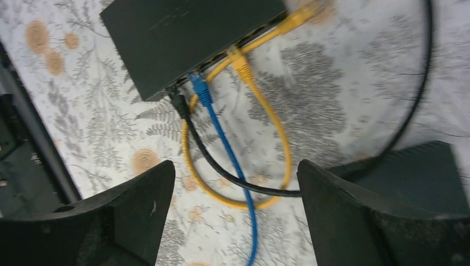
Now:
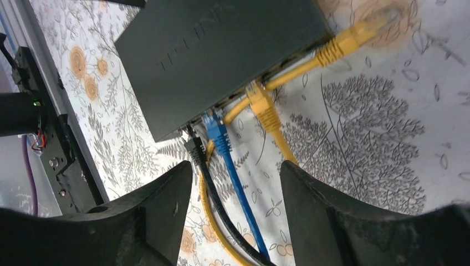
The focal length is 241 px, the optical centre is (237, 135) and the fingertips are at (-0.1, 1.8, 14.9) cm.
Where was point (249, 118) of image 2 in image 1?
[225, 78]
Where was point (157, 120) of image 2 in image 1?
[146, 81]
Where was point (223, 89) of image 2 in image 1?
[210, 50]
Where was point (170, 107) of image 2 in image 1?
[160, 68]
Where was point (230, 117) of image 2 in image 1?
[211, 76]
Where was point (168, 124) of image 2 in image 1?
[157, 83]
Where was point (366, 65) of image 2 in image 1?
[307, 35]
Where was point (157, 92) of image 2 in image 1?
[146, 57]
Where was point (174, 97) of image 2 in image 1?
[165, 60]
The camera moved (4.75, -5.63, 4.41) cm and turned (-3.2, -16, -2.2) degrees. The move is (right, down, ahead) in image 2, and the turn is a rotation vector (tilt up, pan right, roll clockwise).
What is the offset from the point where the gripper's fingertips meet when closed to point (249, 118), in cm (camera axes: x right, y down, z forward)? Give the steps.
In image 1: (225, 78)
Lens distortion: small
Without the rotation = (225, 78) rotated by (3.2, 16, 2.2) degrees = (296, 63)
Shift in y = 63 − 118 = -55 px
Pixels from centre = 63 − 135 = -72 px
Depth = (focal length × move down − pixels from centre × move ahead) ÷ shift = (241 × (-5.63) − (-72) × 4.41) ÷ (-55) = (-1356.83 − (-317.52)) ÷ (-55) = -1039.31 ÷ (-55) = 18.9 cm
Right of the camera = (x − centre x) × depth ÷ focal length = (249 − 237) × 18.9 ÷ 241 = 0.9 cm
Down from the camera = (y − centre y) × depth ÷ focal length = (118 − 135) × 18.9 ÷ 241 = -1.3 cm
From the fingertips = (right, down, depth) − fingertips = (0.9, -1.3, 18.9) − (-0.1, 1.8, 14.9) = (1.0, -3.1, 4.0) cm
Would the fingertips close on that exact spot? no
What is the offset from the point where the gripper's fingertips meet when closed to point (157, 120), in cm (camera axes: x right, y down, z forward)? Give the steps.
In image 1: (146, 81)
Lens distortion: small
Without the rotation = (146, 81) rotated by (3.2, 16, 2.2) degrees = (219, 68)
Shift in x = 219 − 157 = 62 px
Pixels from centre = 219 − 237 = -18 px
Depth = (focal length × move right − pixels from centre × move ahead) ÷ shift = (241 × 4.75 − (-18) × 4.41) ÷ 62 = (1144.75 − (-79.38)) ÷ 62 = 1224.13 ÷ 62 = 19.7 cm
Right of the camera = (x − centre x) × depth ÷ focal length = (157 − 237) × 19.7 ÷ 241 = -6.5 cm
Down from the camera = (y − centre y) × depth ÷ focal length = (120 − 135) × 19.7 ÷ 241 = -1.2 cm
From the fingertips = (right, down, depth) − fingertips = (-6.5, -1.2, 19.7) − (-0.1, 1.8, 14.9) = (-6.4, -3.0, 4.8) cm
Would the fingertips close on that exact spot? no
